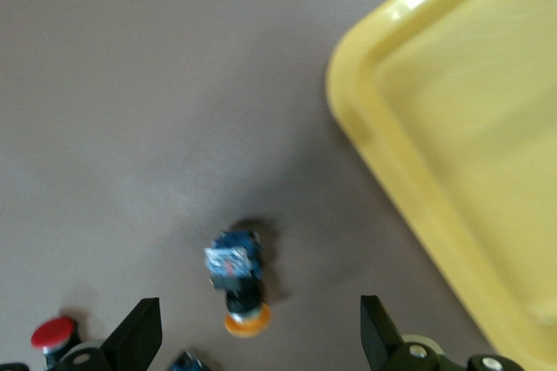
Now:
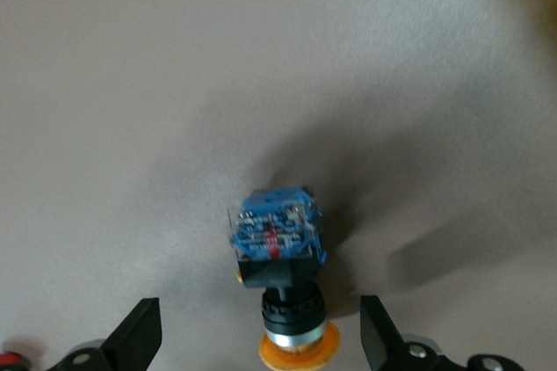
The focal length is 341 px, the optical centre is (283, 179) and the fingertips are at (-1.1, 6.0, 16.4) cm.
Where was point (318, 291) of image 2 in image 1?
[257, 290]
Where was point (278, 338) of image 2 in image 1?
[235, 316]
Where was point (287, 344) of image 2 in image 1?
[240, 320]
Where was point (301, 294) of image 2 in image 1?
[246, 294]
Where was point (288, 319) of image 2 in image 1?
[240, 308]
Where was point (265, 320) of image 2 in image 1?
[228, 307]
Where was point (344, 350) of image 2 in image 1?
[274, 322]
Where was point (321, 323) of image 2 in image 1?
[258, 308]
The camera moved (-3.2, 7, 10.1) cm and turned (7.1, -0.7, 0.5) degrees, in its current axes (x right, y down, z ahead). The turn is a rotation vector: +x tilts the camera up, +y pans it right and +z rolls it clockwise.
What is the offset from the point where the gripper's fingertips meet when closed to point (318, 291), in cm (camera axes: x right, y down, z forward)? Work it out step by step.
Same point in image 1: (257, 290)
Lens distortion: small
Without the rotation = (257, 290) rotated by (-7.1, 0.7, -0.5) degrees = (261, 339)
Shift in x = 261 - 318 = -57 px
Pixels from centre = 261 - 283 = -22 px
Depth = (focal length * move right - pixels from centre * move ahead) / shift = (341 * (-3.2) - (-22) * 10.1) / (-57) = (-1091.2 - (-222.2)) / (-57) = -869 / (-57) = 15.2 cm
Right of the camera = (x - centre x) * depth / focal length = (318 - 283) * 15.2 / 341 = 1.6 cm
Down from the camera = (y - centre y) * depth / focal length = (291 - 179) * 15.2 / 341 = 5.0 cm
Offset = (right, down, depth) - fingertips = (1.6, 5.0, 15.2) - (-1.1, 6.0, 16.4) = (2.7, -1.0, -1.2) cm
Is that point where the fingertips would close? maybe
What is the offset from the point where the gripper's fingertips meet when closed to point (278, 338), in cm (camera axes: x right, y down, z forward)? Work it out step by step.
Same point in image 1: (235, 316)
Lens distortion: small
Without the rotation = (235, 316) rotated by (-7.1, 0.7, -0.5) degrees = (238, 368)
Shift in x = 238 - 278 = -40 px
Pixels from centre = 238 - 283 = -45 px
Depth = (focal length * move right - pixels from centre * move ahead) / shift = (341 * (-3.2) - (-45) * 10.1) / (-40) = (-1091.2 - (-454.5)) / (-40) = -636.7 / (-40) = 15.9 cm
Right of the camera = (x - centre x) * depth / focal length = (278 - 283) * 15.9 / 341 = -0.2 cm
Down from the camera = (y - centre y) * depth / focal length = (338 - 179) * 15.9 / 341 = 7.4 cm
Offset = (right, down, depth) - fingertips = (-0.2, 7.4, 15.9) - (-1.1, 6.0, 16.4) = (0.9, 1.4, -0.5) cm
Is that point where the fingertips would close? maybe
